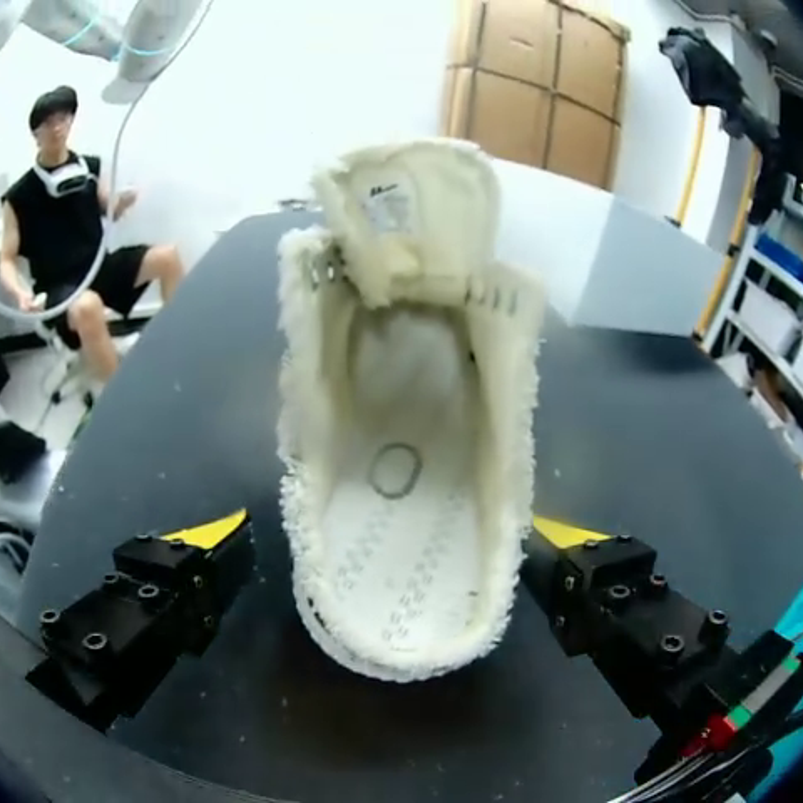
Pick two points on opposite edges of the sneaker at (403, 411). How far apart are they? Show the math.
Actual size ≈ 7.9 cm
Edges: (281, 411), (532, 411)
Apparent size = 532 − 281 = 251 px
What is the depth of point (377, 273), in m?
0.154
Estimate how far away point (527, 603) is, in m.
0.119
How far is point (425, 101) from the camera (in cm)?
103.0
